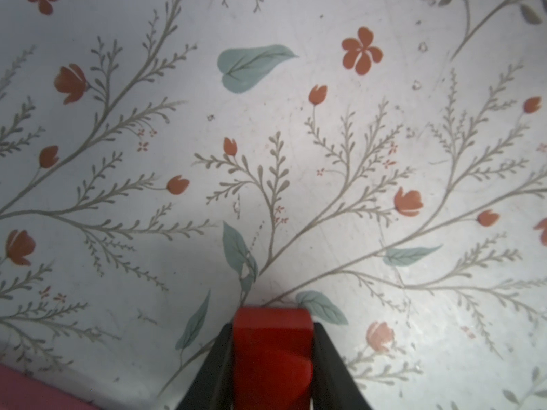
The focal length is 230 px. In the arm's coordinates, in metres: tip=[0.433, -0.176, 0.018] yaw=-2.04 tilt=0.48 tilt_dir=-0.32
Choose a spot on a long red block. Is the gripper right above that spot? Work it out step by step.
Long red block: pixel (274, 333)
Where the gripper would land: (270, 334)
Error right in the image ≈ 0.002 m
Error up in the image ≈ 0.007 m
Image right, in the arm's axes = (cos(yaw), sin(yaw)) = (cos(-2.04), sin(-2.04)) = (-0.452, -0.892)
Image up, in the arm's axes = (-sin(yaw), cos(yaw)) = (0.892, -0.452)
Move = error right × image right + error up × image up = 0.002 × (-0.452, -0.892) + 0.007 × (0.892, -0.452) = (0.005, -0.005) m
Goal = tip + move = (0.433, -0.176) + (0.005, -0.005) = (0.438, -0.181) m
Distance to move = √(0.005² + (-0.005)²) = 0.007 m
Lined up (within 0.02 m)? 0.007 < 0.02, so yes
